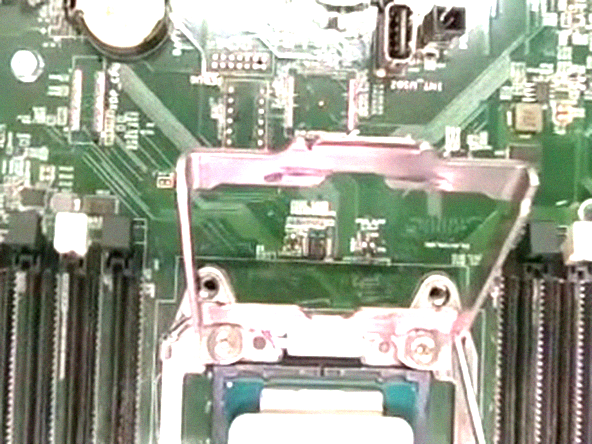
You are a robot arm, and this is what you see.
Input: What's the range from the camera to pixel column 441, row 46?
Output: About 17.8 cm
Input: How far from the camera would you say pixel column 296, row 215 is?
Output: About 17.6 cm
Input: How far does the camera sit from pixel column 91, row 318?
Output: About 17.0 cm
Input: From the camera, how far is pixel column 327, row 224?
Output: About 17.6 cm
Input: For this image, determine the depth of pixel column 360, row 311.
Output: About 17.2 cm
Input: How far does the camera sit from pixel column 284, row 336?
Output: About 16.9 cm
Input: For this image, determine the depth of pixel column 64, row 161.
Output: About 17.2 cm
